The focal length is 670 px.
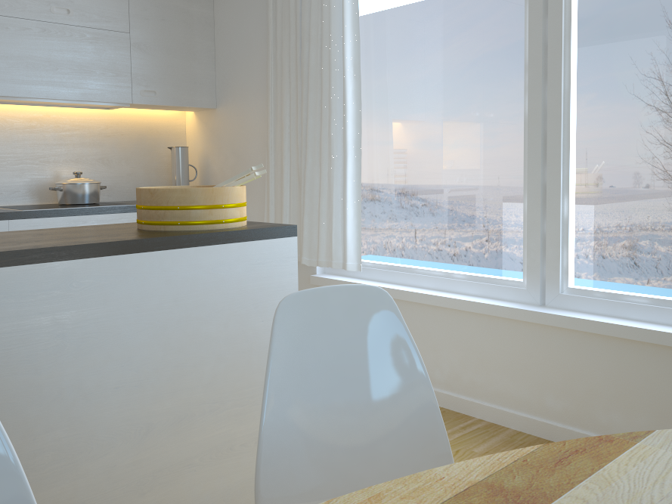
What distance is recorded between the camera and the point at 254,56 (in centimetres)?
403

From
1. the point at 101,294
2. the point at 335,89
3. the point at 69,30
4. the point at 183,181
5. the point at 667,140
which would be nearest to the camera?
the point at 101,294

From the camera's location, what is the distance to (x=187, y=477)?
2083mm

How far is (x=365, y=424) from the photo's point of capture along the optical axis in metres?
1.38

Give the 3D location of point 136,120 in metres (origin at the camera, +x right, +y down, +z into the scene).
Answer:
(-1.33, -0.88, 4.40)

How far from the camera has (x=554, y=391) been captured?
9.21 ft

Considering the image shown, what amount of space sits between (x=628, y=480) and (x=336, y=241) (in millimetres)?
2660

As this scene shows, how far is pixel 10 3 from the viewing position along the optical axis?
343cm

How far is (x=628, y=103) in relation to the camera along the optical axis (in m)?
2.55

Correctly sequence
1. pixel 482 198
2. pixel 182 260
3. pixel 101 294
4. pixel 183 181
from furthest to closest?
pixel 183 181 > pixel 482 198 > pixel 182 260 > pixel 101 294

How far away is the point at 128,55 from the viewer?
3912 millimetres

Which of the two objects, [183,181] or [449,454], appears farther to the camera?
[183,181]

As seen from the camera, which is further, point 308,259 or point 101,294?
point 308,259

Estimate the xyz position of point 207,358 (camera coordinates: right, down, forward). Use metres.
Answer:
(-0.40, 0.33, 2.10)

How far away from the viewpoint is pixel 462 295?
3.12 meters

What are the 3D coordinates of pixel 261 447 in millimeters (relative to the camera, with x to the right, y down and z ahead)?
(-138, 362, 1258)

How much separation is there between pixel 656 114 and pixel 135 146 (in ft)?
10.4

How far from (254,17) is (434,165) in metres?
1.58

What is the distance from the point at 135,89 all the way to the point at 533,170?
2.42 m

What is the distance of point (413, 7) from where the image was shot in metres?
3.24

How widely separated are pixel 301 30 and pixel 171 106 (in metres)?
1.07

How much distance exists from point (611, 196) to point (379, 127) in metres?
1.28

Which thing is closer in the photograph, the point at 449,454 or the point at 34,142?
the point at 449,454
